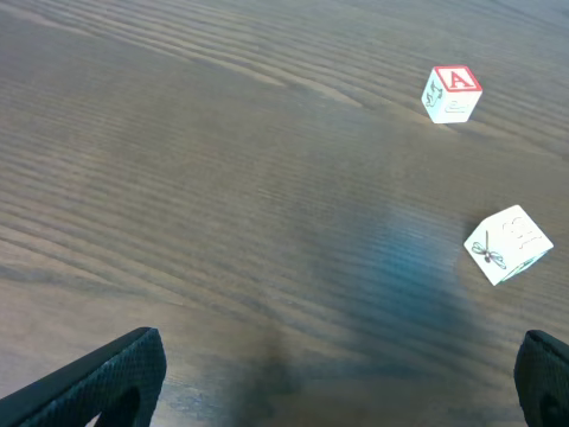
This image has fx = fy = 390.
(1) What's the distance from my viewpoint to the red-lettered block at pixel (451, 95) (centimetres)? Answer in JSON.
Solution: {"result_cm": 27.6}
(2) The red-lettered block at pixel (451, 95) width (centimetres)? Answer in JSON.
Solution: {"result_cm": 4.2}
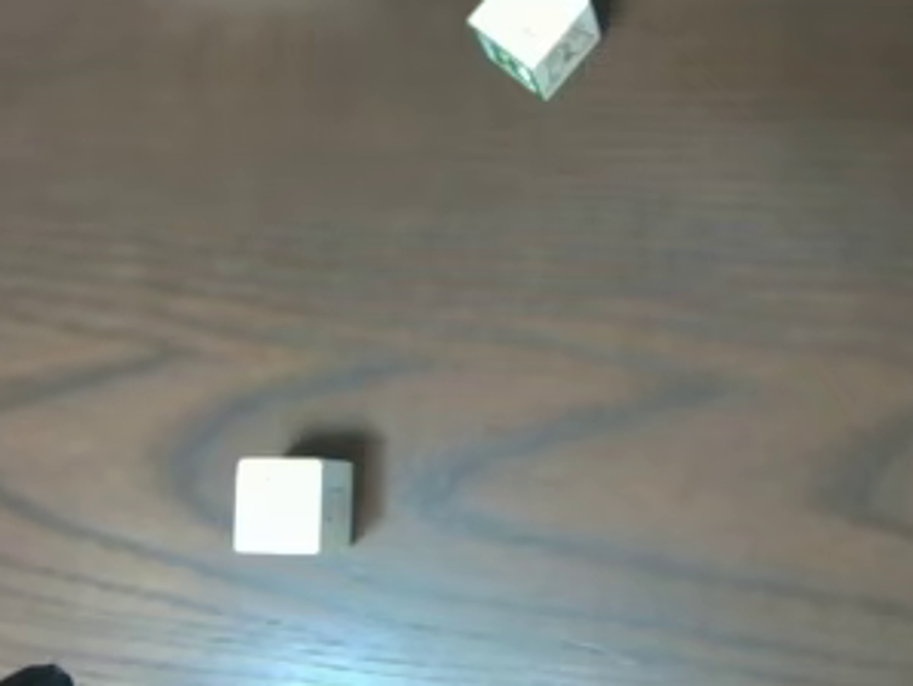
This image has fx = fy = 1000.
(3) What's the distance from my viewpoint to the pale block at pixel (292, 491) (centimetres)? Answer in JSON.
Solution: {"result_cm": 31.9}
(4) The pale block at pixel (292, 491) width (centimetres)? Answer in JSON.
Solution: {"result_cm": 3.8}
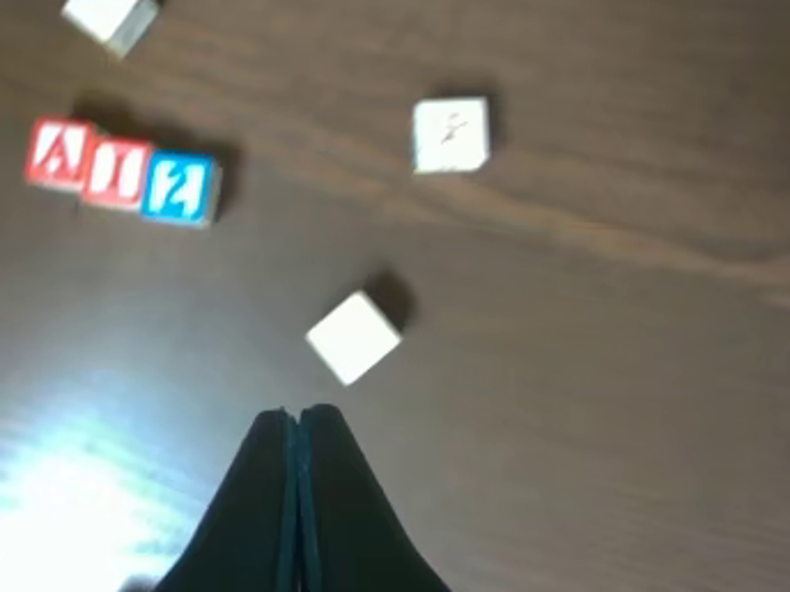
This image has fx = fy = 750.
(5) What's the distance from my viewpoint to the blue block at pixel (184, 173) (centimetres)? Answer in JSON.
Solution: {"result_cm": 35.0}
(6) The blue block at pixel (184, 173) width (centimetres)? Answer in JSON.
Solution: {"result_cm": 3.4}
